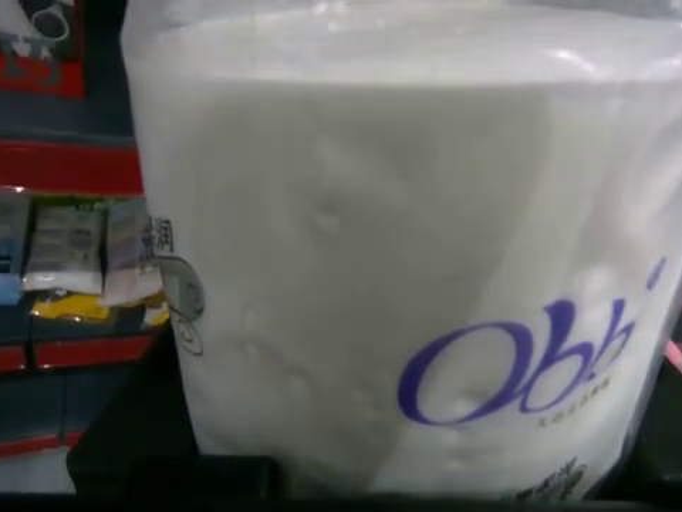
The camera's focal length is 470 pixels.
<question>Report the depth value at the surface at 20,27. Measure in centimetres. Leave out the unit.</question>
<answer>32.1</answer>
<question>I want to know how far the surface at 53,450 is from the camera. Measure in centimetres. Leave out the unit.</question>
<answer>97.8</answer>
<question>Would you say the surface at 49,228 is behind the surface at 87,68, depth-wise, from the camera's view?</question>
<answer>Yes</answer>
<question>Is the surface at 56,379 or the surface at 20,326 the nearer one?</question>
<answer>surface at 20,326</answer>
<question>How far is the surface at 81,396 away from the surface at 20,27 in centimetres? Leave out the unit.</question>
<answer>86.8</answer>
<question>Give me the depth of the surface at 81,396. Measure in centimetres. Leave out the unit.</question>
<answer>98.6</answer>
